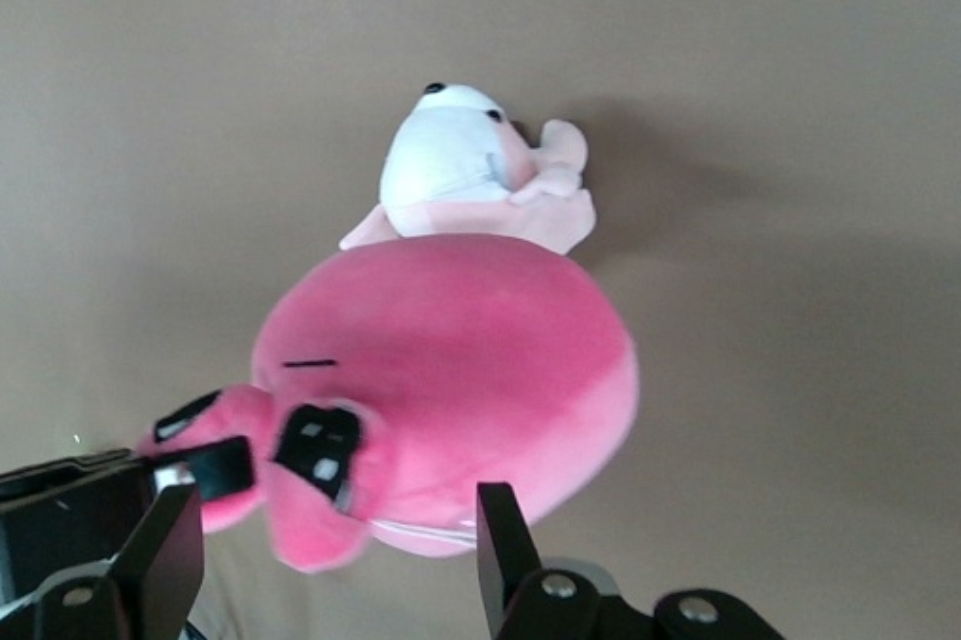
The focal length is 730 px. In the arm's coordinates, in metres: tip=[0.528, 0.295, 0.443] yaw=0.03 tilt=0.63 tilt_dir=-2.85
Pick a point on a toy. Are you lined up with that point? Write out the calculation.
Toy: at (475, 368)
Where the gripper would land if lowered straight down: (475, 398)
Offset right in the picture ≈ -0.006 m
Offset up in the picture ≈ 0.004 m
Picture right, in the arm's axes = (cos(yaw), sin(yaw)) = (cos(0.03), sin(0.03)) = (1.000, 0.030)
Picture up, in the arm's axes = (-sin(yaw), cos(yaw)) = (-0.030, 1.000)
Move = offset right × picture right + offset up × picture up = -0.006 × (1.000, 0.030) + 0.004 × (-0.030, 1.000) = (-0.006, 0.004) m
Target = tip + move = (0.528, 0.295) + (-0.006, 0.004) = (0.522, 0.299) m
Length of the move = √((-0.006)² + 0.004²) = 0.007 m
Lined up (within 0.02 m)? 0.007 < 0.02, so yes
